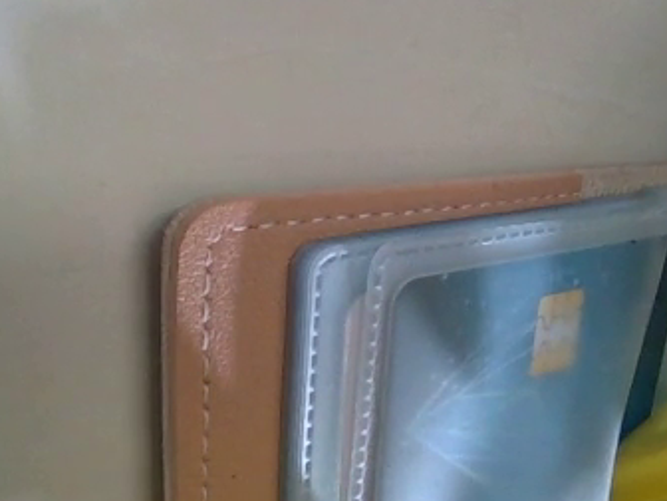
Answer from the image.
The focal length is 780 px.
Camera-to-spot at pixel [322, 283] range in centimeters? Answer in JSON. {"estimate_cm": 7.8}
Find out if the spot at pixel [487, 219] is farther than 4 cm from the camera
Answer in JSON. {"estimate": true}
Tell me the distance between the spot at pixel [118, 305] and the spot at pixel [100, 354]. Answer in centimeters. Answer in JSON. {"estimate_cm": 0.5}
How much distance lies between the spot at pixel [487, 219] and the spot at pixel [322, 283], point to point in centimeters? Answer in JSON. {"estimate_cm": 2.4}
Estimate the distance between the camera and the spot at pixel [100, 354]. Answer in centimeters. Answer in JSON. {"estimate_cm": 7.3}
